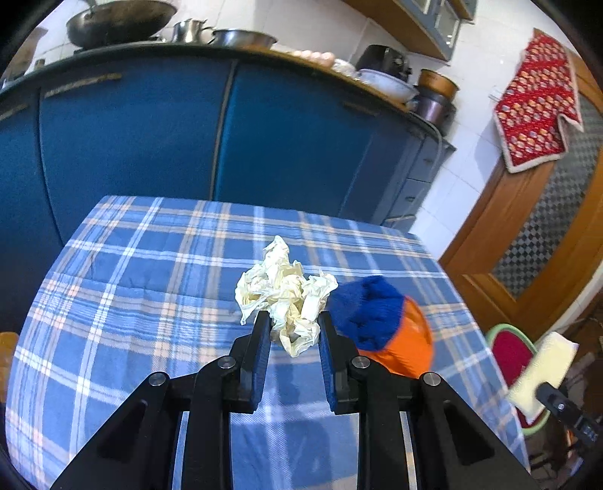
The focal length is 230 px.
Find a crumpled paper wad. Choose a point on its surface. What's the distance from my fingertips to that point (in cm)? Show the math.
Where the fingertips would meet: pixel (295, 318), depth ~ 13.1 cm
Crumpled paper wad: pixel (283, 294), depth ~ 11.7 cm
Forward = object depth - fingertip depth = 11.7 - 13.1 = -1.4 cm
Right of the fingertips ~ -0.6 cm
Down from the fingertips ~ -1.6 cm
Distance = sqrt(forward**2 + right**2 + down**2) = sqrt((-1.4)**2 + (-0.6)**2 + (-1.6)**2) = 2.2 cm
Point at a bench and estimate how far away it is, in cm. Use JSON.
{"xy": [132, 264], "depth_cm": 19.8}
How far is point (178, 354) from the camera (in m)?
0.152
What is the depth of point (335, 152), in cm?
61.0
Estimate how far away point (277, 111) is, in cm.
43.0
